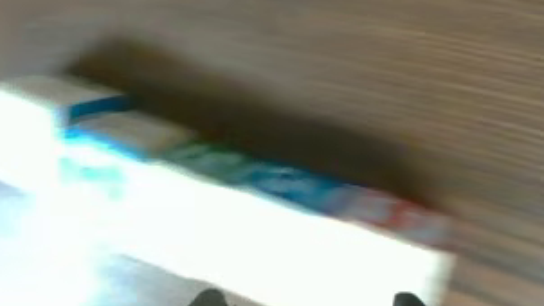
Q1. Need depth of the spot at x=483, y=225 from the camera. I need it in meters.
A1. 0.17 m

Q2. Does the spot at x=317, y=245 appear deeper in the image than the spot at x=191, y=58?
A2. no

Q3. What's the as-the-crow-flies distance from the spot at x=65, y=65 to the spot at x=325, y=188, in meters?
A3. 0.11 m

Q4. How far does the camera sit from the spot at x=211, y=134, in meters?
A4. 0.20 m

